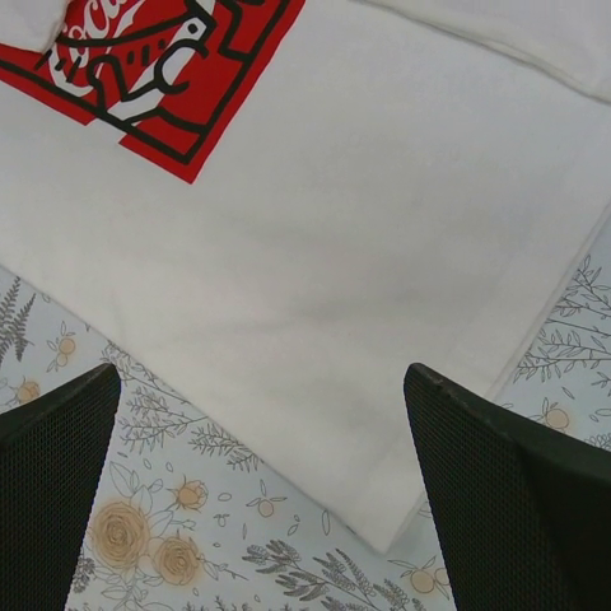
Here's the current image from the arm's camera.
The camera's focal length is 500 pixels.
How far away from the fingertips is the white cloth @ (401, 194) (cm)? ~18.2 cm
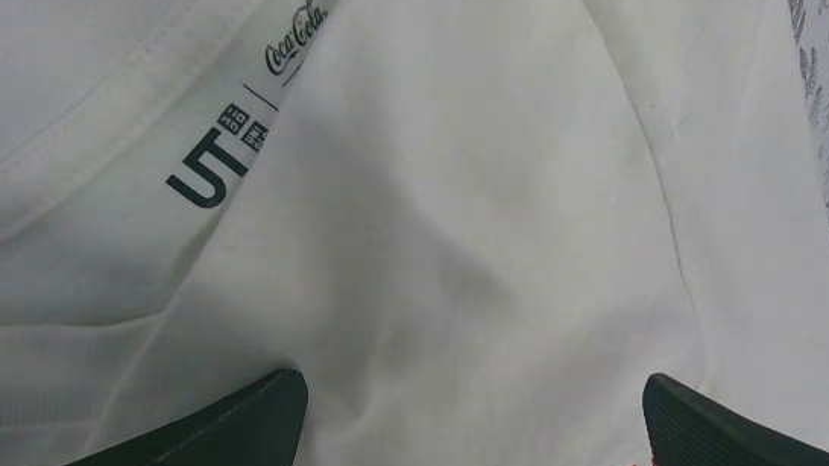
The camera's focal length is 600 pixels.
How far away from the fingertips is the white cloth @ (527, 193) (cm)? ~5.6 cm
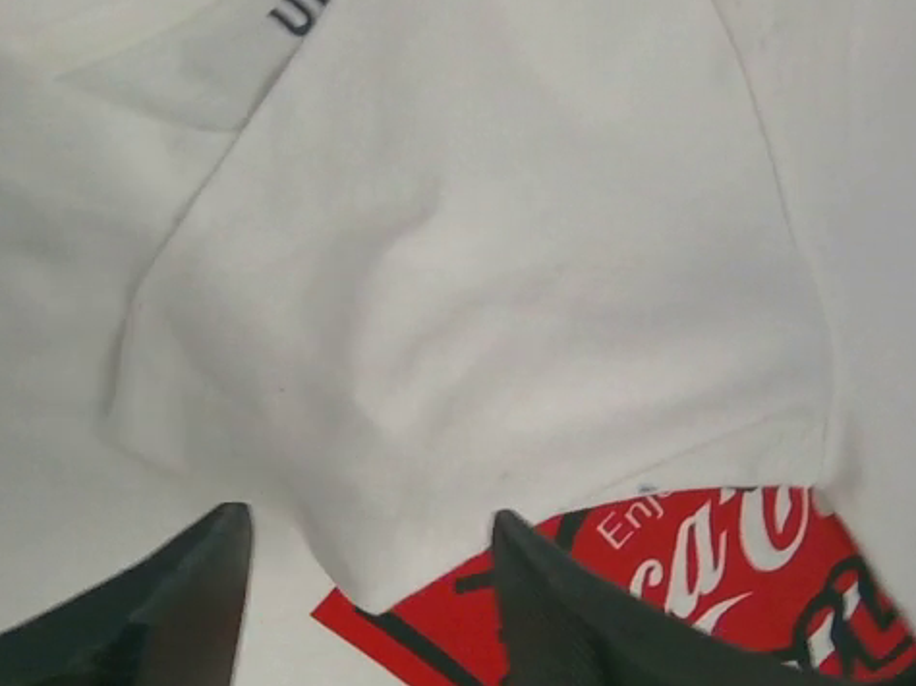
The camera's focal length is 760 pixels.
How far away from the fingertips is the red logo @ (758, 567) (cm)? ~20.4 cm
